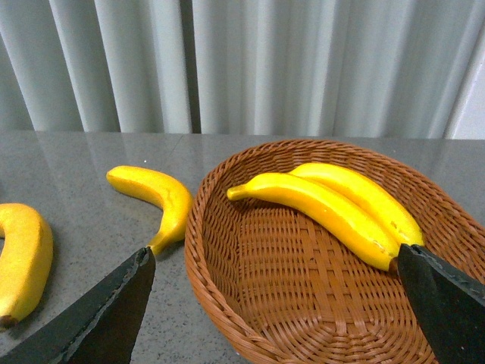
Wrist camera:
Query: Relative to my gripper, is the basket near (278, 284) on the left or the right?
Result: right
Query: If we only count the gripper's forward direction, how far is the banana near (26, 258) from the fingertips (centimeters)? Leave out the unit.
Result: 12.7
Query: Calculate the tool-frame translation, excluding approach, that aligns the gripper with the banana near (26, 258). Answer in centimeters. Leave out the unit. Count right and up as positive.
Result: -20.7, -12.5
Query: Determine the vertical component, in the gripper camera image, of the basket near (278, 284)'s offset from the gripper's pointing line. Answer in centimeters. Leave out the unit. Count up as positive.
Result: -14.8
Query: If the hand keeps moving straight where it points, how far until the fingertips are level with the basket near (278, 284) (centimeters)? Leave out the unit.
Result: 11.9
